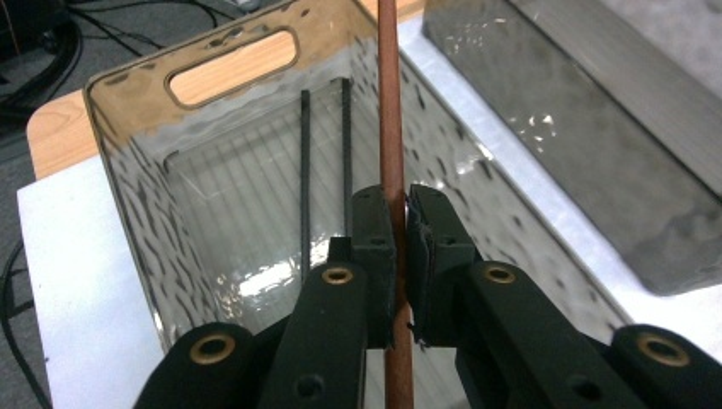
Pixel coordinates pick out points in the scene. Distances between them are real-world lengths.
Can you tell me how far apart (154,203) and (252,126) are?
0.093 metres

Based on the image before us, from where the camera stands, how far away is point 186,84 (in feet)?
0.954

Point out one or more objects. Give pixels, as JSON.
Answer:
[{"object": "brown chopstick", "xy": [390, 109]}]

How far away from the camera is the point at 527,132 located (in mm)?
244

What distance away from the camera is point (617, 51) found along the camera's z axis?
28.6cm

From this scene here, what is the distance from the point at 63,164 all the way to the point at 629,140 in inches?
14.73

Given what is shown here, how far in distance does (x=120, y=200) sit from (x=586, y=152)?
0.238 m

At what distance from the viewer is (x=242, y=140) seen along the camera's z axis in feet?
0.860

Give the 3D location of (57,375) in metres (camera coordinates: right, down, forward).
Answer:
(-0.170, 0.095, 0.205)

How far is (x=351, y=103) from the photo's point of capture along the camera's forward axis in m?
0.272

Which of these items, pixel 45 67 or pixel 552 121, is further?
pixel 45 67

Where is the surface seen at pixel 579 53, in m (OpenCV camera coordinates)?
(0.171, -0.118, 0.287)

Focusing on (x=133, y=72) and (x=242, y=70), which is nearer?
(x=133, y=72)

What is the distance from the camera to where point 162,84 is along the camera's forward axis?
214 mm

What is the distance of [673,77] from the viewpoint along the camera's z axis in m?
0.274

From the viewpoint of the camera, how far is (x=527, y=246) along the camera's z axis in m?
0.170

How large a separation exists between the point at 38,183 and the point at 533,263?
1.050 feet

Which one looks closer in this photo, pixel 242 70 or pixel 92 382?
pixel 92 382
